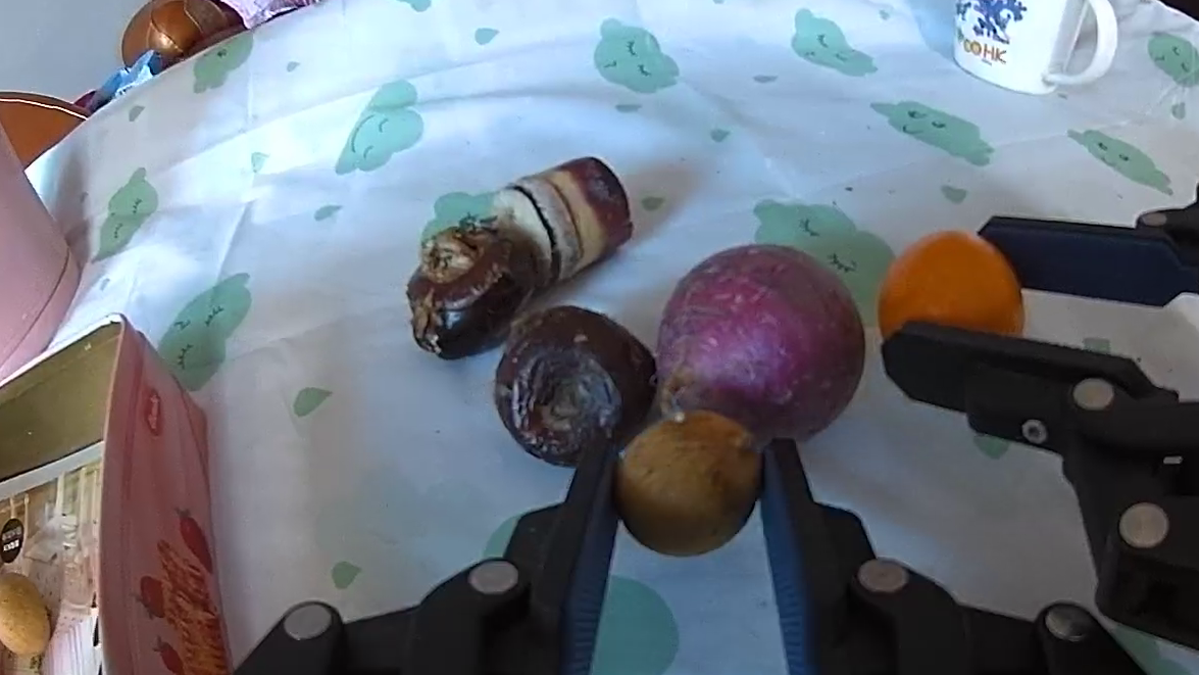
The estimated width of the small brown-green round fruit at (686, 480) is 2.5 cm.
Comparing the purple-red round fruit at (759, 328) with the small brown-green round fruit at (686, 480), the nearer to the camera is the small brown-green round fruit.
The orange fruit at (952, 278) sits 12.5 cm from the camera.
